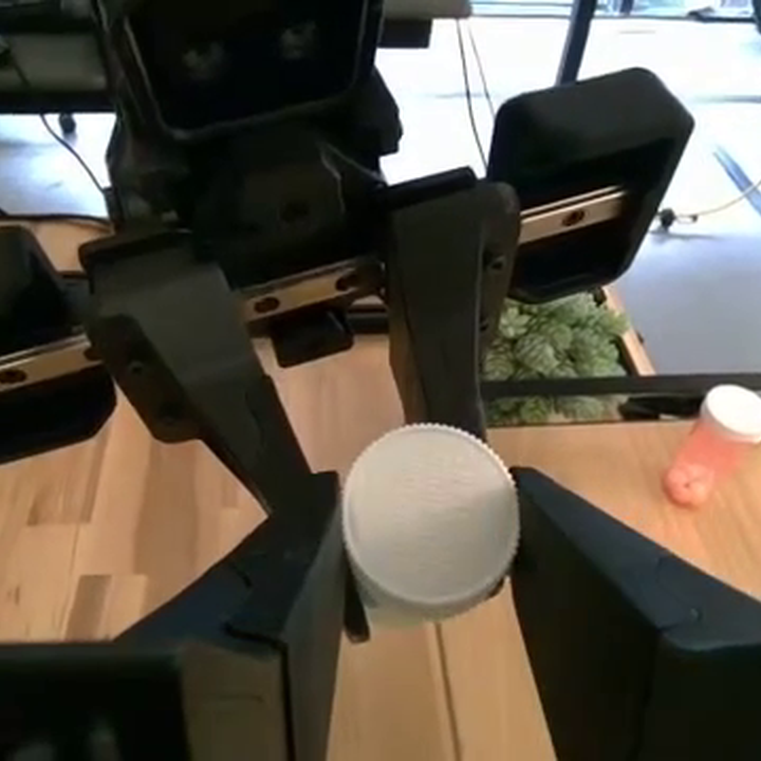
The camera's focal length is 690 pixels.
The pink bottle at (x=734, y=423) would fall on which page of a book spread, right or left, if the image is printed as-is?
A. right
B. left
A. right
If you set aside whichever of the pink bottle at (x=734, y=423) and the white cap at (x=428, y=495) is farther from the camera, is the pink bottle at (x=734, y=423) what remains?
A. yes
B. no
B. no
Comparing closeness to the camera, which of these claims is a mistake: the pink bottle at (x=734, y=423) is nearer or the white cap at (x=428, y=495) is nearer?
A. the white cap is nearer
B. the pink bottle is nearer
B. the pink bottle is nearer
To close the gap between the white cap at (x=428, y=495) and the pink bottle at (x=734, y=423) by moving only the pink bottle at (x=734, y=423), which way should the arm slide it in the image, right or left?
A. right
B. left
B. left
